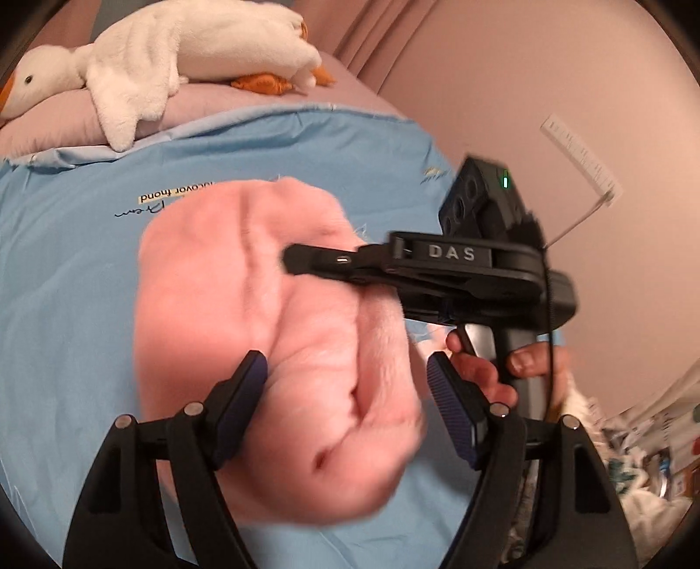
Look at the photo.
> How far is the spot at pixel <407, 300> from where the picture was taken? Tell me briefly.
From the viewpoint of this photo, the spot at pixel <407, 300> is 173mm away.
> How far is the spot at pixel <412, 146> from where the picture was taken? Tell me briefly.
From the viewpoint of this photo, the spot at pixel <412, 146> is 603mm away.
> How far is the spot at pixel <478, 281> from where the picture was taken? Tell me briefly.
From the viewpoint of this photo, the spot at pixel <478, 281> is 104mm away.
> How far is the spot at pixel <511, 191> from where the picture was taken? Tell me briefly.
From the viewpoint of this photo, the spot at pixel <511, 191> is 134mm away.
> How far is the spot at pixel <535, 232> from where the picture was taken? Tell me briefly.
From the viewpoint of this photo, the spot at pixel <535, 232> is 123mm away.
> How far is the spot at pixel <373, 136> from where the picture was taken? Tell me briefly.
From the viewpoint of this photo, the spot at pixel <373, 136> is 518mm away.
